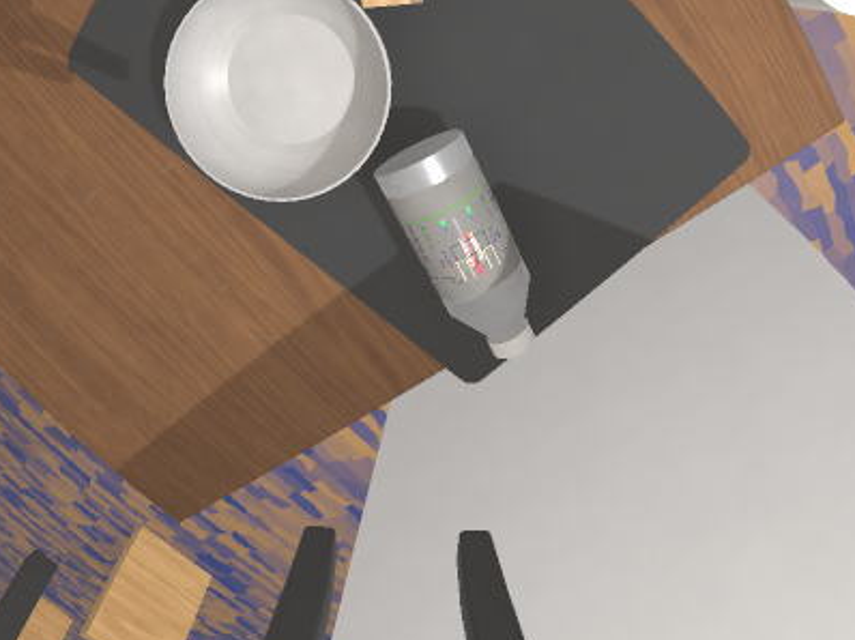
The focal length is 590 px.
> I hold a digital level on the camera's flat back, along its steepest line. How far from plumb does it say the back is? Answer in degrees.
58
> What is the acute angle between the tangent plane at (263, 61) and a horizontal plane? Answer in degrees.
0
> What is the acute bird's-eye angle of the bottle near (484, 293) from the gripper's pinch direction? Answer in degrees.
61
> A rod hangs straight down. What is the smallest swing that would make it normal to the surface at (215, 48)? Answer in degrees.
38
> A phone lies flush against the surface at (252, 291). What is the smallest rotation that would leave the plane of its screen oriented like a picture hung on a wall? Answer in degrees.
90
